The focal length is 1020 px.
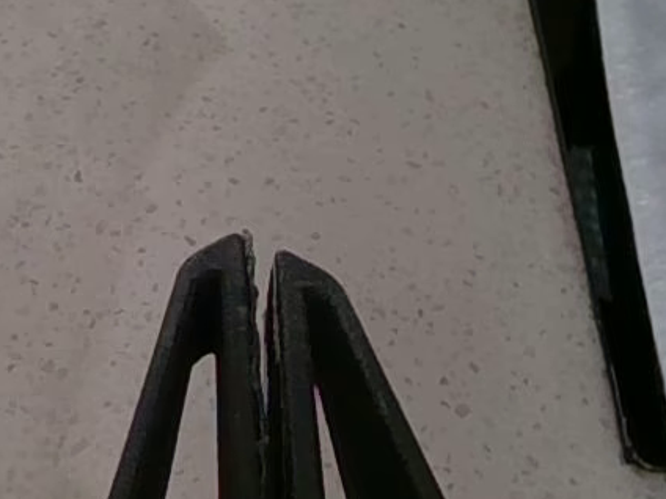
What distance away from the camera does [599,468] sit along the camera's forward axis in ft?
1.076

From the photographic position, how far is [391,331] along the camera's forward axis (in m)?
0.349

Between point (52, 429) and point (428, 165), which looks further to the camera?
point (428, 165)

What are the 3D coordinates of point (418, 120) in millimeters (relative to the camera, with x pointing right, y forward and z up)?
(31, 407, 49)

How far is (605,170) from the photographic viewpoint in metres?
0.400

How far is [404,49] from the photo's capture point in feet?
1.412

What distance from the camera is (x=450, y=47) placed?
432 mm

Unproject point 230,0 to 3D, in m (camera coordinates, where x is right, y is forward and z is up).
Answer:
(-0.045, 0.440, 0.105)

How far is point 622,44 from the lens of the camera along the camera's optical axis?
0.434 m

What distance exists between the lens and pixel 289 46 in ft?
1.401

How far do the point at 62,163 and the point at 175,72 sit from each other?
0.207ft

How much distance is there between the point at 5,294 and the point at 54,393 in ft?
0.145

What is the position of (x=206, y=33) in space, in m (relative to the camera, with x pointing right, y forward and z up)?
(-0.053, 0.427, 0.089)

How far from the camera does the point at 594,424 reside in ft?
1.108

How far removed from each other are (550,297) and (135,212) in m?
0.147

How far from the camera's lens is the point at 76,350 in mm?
333

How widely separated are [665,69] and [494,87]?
64 millimetres

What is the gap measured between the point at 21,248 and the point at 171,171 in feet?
0.210

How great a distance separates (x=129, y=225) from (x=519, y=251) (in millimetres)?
137

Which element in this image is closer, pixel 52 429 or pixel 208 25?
pixel 52 429
